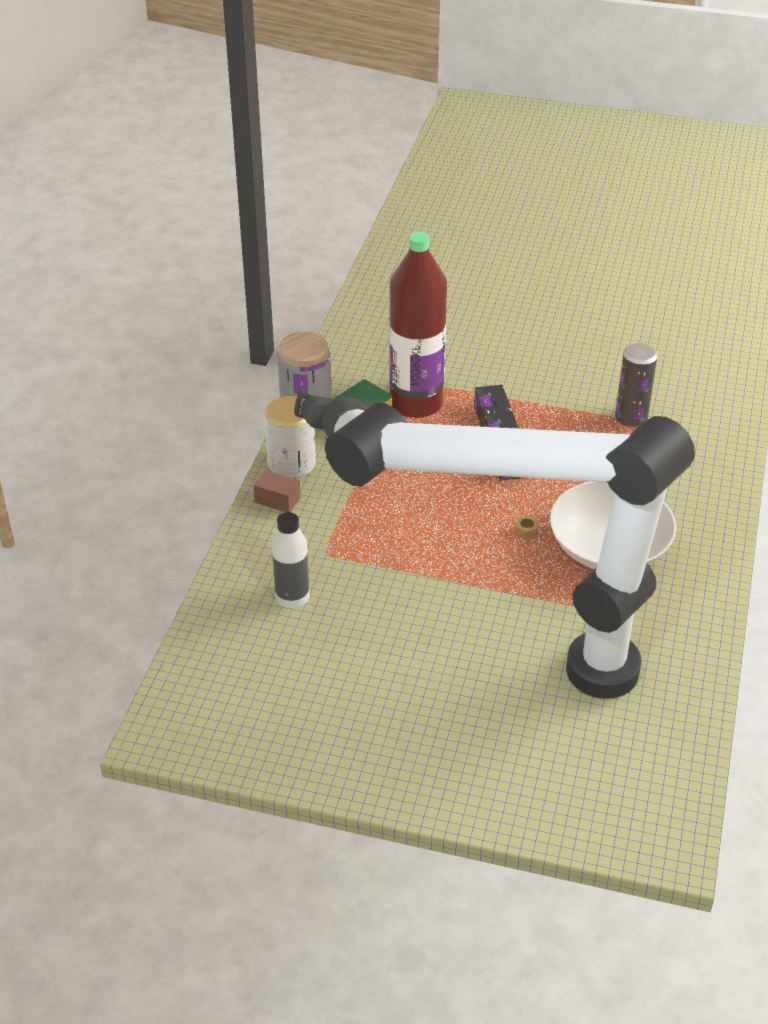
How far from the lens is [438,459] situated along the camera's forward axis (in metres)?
1.78

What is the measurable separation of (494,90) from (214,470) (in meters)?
1.07

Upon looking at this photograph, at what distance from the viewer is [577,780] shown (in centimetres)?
187.1

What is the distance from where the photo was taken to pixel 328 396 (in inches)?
93.53

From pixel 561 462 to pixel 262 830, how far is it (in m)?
1.28

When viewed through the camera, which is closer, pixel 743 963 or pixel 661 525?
pixel 661 525

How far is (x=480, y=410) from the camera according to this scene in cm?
237.2

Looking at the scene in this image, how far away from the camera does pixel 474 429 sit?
70.00 inches

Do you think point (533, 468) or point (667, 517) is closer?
point (533, 468)

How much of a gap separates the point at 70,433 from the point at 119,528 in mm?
371

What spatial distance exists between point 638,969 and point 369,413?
1.24 meters

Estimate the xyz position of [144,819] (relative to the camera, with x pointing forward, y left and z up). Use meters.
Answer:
(2.765, 0.445, -0.571)

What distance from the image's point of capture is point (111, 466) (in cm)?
350.0

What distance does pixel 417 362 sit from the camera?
232.6 centimetres

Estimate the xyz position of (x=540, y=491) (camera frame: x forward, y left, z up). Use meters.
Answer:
(2.270, -0.239, 0.031)

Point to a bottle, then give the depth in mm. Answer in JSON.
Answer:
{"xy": [417, 331], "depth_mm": 2286}

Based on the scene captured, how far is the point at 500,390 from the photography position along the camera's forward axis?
2.39m

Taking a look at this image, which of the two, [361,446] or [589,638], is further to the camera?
[589,638]
